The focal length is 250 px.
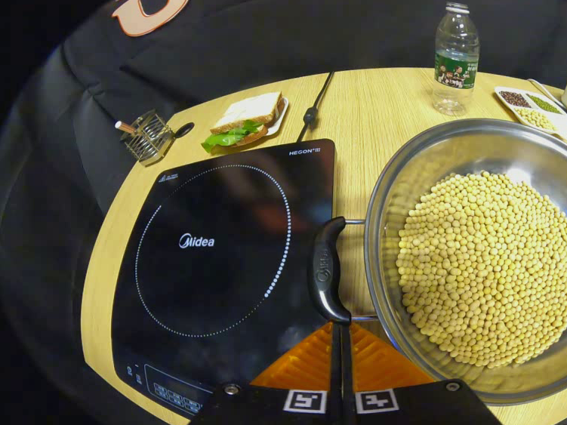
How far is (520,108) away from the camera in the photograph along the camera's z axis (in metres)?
0.216

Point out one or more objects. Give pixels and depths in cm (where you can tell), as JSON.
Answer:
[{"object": "steel pot", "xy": [451, 152], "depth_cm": 18.4}, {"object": "water bottle", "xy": [454, 58]}, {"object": "plate", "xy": [277, 122], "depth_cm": 36.9}, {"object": "black induction cooktop", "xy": [216, 246], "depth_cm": 21.3}, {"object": "wire holder", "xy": [144, 133]}]

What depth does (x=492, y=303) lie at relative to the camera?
129 millimetres

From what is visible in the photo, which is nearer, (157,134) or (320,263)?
(320,263)

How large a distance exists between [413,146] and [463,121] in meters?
0.071

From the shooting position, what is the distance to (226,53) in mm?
511

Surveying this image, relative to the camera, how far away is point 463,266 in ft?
0.513

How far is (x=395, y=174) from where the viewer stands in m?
0.169

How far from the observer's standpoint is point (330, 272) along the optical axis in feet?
0.465

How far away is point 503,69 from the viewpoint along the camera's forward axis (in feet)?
1.030

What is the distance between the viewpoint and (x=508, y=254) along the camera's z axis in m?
0.143

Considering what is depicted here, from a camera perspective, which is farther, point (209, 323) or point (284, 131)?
point (284, 131)

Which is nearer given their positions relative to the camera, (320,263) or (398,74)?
(320,263)

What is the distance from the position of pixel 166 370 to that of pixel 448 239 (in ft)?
0.981

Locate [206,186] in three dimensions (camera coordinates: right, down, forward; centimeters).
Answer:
(-8.8, -3.3, 26.4)

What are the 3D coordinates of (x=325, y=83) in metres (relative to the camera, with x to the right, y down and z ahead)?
(0.069, -0.300, 0.425)

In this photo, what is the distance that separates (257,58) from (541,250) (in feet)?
2.345

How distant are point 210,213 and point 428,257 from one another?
21.0 centimetres
